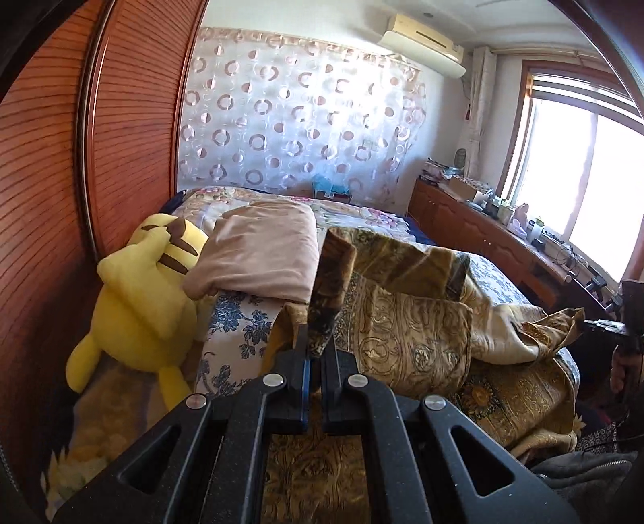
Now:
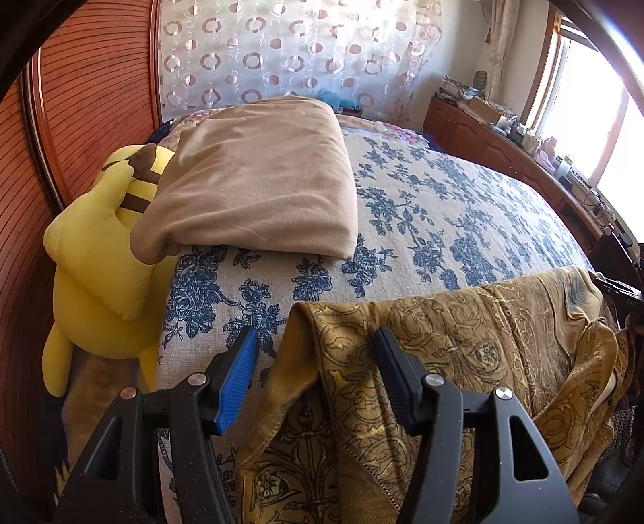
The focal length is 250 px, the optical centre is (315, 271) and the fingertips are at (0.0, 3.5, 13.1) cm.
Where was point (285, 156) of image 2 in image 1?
[279, 248]
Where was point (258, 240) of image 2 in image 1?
[262, 291]
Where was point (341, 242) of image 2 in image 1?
[305, 295]
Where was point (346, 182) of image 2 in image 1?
[312, 264]
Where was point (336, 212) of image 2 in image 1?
[304, 280]
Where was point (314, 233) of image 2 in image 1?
[291, 290]
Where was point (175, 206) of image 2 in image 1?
[216, 268]
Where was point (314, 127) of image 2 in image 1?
[298, 228]
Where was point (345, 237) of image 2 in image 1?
[307, 293]
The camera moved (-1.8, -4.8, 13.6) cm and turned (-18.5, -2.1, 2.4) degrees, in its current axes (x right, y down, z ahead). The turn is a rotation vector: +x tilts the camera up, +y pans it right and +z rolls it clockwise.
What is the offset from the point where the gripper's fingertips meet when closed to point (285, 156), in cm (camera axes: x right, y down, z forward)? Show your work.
In image 1: (279, 248)
Lens distortion: small
With the camera's turn undone = (279, 248) rotated by (18.5, 2.1, -2.4) degrees = (283, 163)
Disparity in y = 163 - 156 = 7 px, too small to triangulate
Depth by eye ~ 17.8 cm
Right of the camera ~ -2.4 cm
Down from the camera ~ -8.9 cm
Offset = (right, down, depth) - fingertips = (-2.4, -8.9, 17.8) - (0.0, 3.5, 13.1) = (-2.4, -12.4, 4.7) cm
Would closing now pinch that exact spot? no
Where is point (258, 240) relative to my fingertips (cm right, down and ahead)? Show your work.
In image 1: (262, 291)
Lens distortion: small
With the camera's turn undone = (262, 291) rotated by (18.5, 2.1, -2.4) degrees = (270, 211)
Disparity in y = 211 - 240 = -29 px
Pixels from centre = 211 - 271 = -60 px
Depth = (focal length * move down - pixels from centre * move ahead) / disparity = (250 * (-4.8) - (-60) * 13.6) / (-29) = (-1200 - (-816)) / (-29) = -384 / (-29) = 13.2 cm
Right of the camera = (x - centre x) * depth / focal length = (258 - 315) * 13.2 / 250 = -3.0 cm
Down from the camera = (y - centre y) * depth / focal length = (240 - 271) * 13.2 / 250 = -1.6 cm
Offset = (right, down, depth) - fingertips = (-3.0, -1.6, 13.2) - (0.0, 3.5, 13.1) = (-3.0, -5.1, 0.1) cm
Would closing now pinch that exact spot? no
